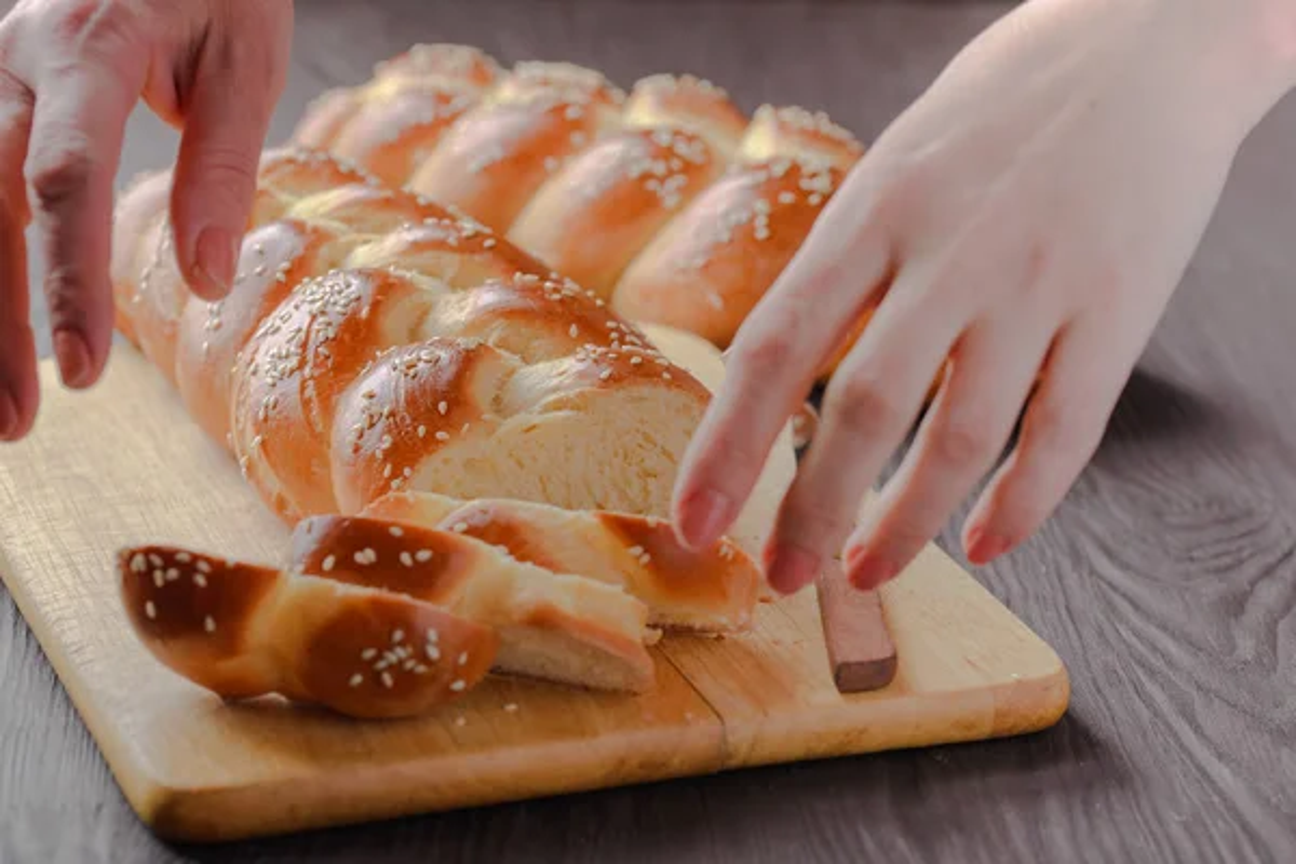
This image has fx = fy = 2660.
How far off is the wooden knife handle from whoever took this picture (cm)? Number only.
72.8

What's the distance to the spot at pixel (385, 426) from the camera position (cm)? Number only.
75.5

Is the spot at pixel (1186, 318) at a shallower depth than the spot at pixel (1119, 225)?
No.

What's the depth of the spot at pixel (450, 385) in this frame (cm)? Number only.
75.7

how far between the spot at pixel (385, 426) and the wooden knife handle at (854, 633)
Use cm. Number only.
14.5

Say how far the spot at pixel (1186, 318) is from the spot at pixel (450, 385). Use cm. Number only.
38.1

